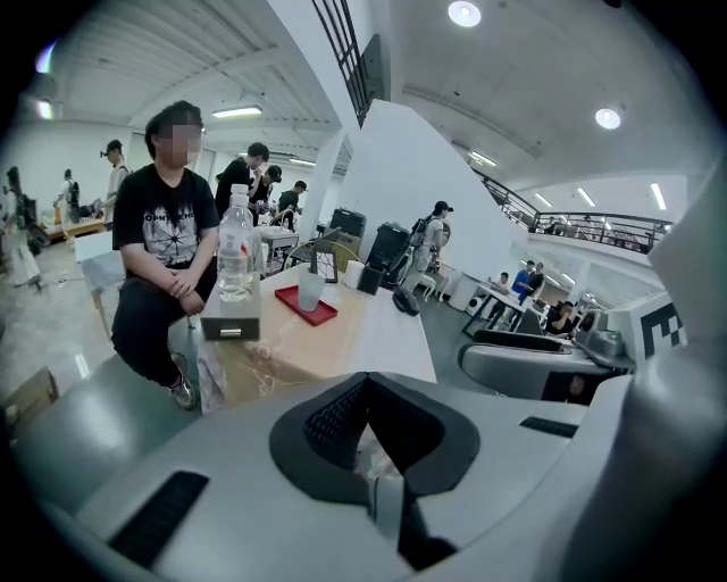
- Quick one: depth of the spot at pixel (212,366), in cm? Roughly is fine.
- 36 cm
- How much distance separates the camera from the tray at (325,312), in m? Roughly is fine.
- 0.52 m
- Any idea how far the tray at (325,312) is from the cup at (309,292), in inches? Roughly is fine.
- 3 in
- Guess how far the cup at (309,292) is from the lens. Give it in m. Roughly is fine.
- 0.47 m
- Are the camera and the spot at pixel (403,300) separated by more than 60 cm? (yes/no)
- yes
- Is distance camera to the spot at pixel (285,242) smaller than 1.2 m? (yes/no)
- no
